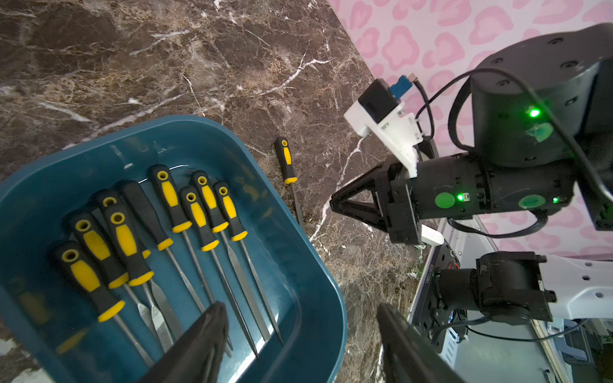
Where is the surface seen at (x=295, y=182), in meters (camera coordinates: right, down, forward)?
(-0.016, -0.012, 0.306)

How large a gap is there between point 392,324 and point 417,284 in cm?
37.2

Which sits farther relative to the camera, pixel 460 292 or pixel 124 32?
pixel 460 292

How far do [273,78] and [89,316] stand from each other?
325 mm

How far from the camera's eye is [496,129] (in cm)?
15.7

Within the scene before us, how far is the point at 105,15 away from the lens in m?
0.226

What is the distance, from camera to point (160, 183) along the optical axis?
0.647ft

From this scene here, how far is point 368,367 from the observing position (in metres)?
0.291

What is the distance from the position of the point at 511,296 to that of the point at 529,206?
0.798 feet

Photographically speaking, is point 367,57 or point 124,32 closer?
point 124,32

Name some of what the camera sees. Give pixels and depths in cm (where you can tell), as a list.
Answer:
- needle files (197, 215)
- teal storage box (334, 294): 21.3 cm

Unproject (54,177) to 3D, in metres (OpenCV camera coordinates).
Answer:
(-0.161, -0.008, 0.136)

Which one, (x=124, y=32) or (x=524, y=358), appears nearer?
(x=124, y=32)

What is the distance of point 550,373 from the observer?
58.2cm

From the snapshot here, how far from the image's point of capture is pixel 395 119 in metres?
0.215

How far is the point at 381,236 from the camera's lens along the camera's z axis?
1.232 feet

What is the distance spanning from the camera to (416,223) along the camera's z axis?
0.708ft

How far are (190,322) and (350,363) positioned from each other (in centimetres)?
20.0
